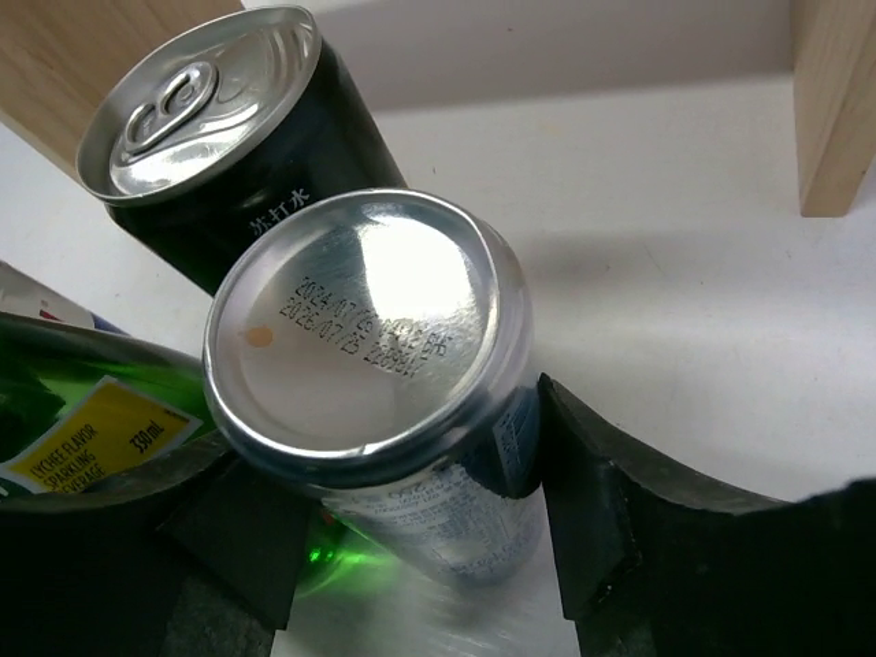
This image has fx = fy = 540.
<question>Could you tell me the width of the black can at pixel (234, 152)?
Options: 206 millimeters | 53 millimeters | 104 millimeters | 408 millimeters</question>
<answer>53 millimeters</answer>
<question>I'd like to know which is nearer the camera: the black can at pixel (234, 152) or the green bottle at pixel (82, 426).
Options: the green bottle | the black can</question>
<answer>the black can</answer>
<question>From the camera, how far is the shelf leg at pixel (835, 103)?
Options: 85 millimeters | 121 millimeters | 174 millimeters</question>
<answer>174 millimeters</answer>
